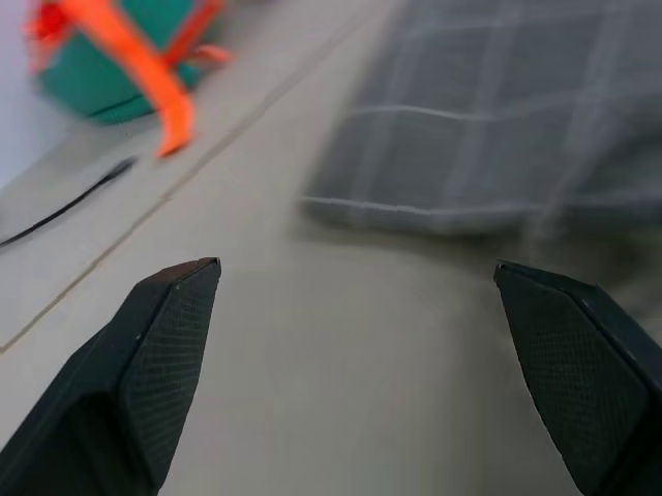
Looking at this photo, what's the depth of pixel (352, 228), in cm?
14.0
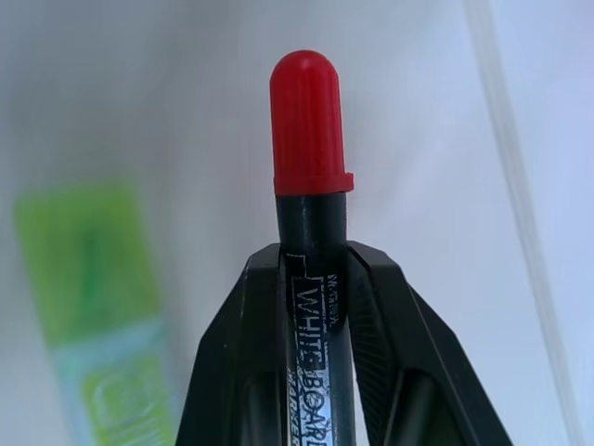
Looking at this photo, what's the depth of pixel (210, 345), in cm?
6.4
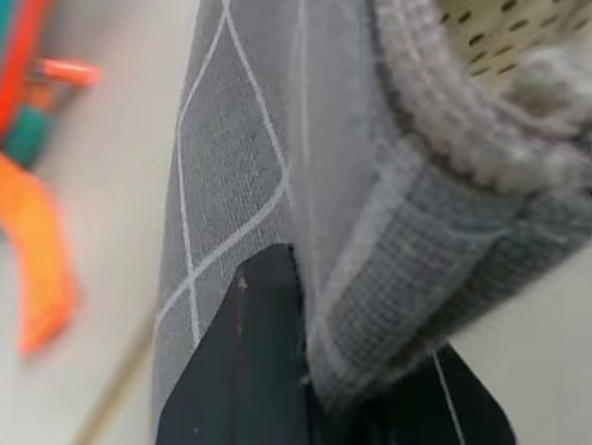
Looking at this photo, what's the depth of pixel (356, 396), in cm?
6.4
